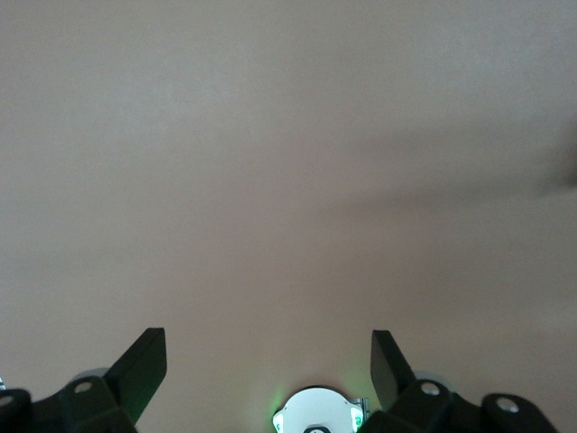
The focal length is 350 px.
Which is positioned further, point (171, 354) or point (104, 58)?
point (171, 354)

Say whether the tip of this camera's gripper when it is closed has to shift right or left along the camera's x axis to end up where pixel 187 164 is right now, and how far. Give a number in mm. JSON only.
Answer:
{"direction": "left", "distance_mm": 164}

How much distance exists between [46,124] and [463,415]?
0.689 m

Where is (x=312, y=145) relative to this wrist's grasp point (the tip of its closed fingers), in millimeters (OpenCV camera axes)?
(45, -184, 405)

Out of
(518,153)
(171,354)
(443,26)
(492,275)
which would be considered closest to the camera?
(443,26)

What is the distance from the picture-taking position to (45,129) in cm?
57.4

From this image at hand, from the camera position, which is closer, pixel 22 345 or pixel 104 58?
pixel 104 58

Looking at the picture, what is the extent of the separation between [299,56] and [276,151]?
0.148 meters

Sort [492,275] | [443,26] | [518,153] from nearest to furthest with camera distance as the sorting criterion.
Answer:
[443,26]
[518,153]
[492,275]

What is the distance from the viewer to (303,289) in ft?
2.105

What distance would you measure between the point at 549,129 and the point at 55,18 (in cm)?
79.4

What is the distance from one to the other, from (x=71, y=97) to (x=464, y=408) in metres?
0.660

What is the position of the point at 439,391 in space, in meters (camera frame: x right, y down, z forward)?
(0.044, 0.050, 0.102)

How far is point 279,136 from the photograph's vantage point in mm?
566

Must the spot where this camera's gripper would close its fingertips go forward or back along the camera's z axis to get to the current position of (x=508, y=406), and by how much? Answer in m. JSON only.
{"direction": "back", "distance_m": 0.071}

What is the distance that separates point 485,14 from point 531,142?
0.696 ft

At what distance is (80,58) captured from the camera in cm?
54.1

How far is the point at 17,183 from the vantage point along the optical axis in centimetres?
60.2

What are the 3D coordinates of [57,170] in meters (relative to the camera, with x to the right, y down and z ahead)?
(-0.400, -0.086, 0.593)

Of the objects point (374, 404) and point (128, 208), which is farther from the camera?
point (374, 404)

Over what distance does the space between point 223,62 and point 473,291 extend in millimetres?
585

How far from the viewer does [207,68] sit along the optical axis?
0.539 meters

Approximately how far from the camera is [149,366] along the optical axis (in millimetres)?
136

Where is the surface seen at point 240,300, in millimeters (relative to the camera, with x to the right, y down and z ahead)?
(-95, 150, 652)

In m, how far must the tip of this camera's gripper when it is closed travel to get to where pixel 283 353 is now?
0.552

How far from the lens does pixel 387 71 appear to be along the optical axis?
0.546 meters

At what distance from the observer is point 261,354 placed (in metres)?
0.683
